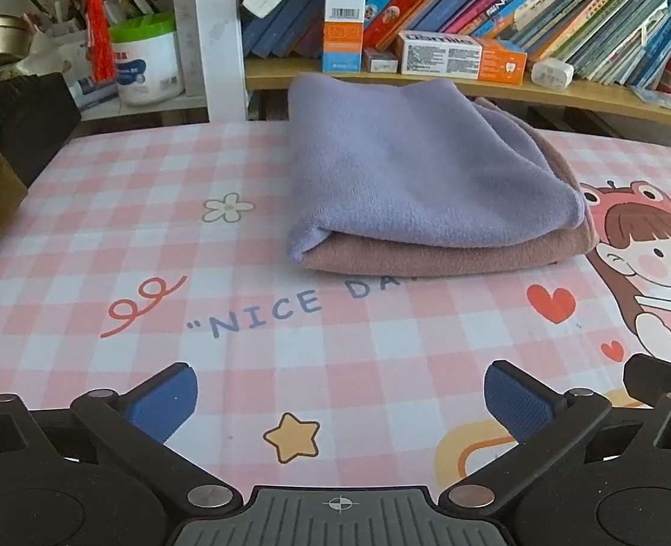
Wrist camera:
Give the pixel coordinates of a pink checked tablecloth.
(132,264)

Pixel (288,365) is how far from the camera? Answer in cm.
Around 22.5 cm

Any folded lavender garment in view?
Yes

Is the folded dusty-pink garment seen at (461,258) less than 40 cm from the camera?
Yes

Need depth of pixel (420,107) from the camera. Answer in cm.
Around 35.0 cm

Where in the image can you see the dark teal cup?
I don't see the dark teal cup anywhere in the frame.

